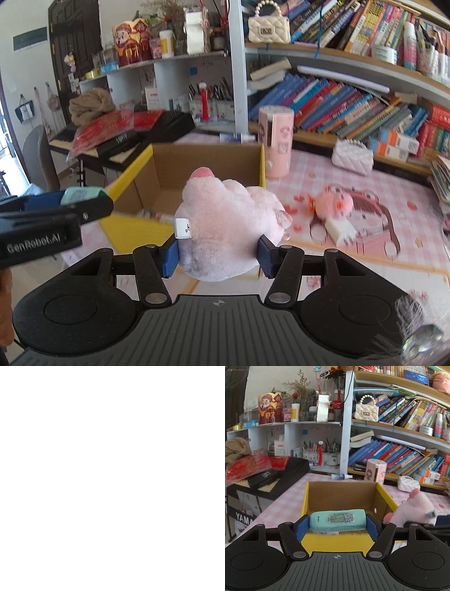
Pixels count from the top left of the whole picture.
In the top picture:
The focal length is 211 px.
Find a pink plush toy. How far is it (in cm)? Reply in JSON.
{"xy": [225, 222], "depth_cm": 12.0}
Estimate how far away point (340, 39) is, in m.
0.44
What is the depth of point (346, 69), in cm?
53.0
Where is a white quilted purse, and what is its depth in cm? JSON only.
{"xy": [352, 157], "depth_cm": 47.6}
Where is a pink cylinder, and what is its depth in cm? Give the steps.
Pixel: (277, 140)
Endpoints: (259, 141), (292, 143)
Apparent size = √((292 - 259)² + (143 - 141)²) = 33 px
Real size ≈ 7.6 cm
Depth = focal length × real size / apparent size = 211 × 7.6 / 33 = 48.6 cm
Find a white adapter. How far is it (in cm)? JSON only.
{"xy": [340, 229], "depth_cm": 31.6}
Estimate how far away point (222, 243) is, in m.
0.12
